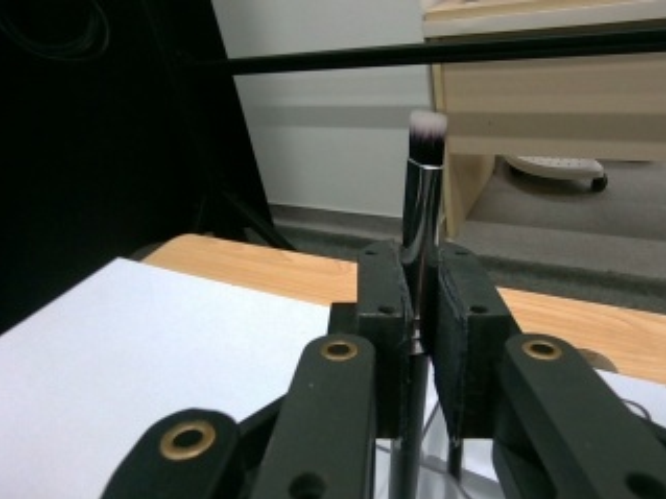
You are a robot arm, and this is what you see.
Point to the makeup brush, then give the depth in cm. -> (418, 224), 8.8 cm
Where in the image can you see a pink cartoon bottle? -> not found
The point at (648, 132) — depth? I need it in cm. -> 110.4 cm
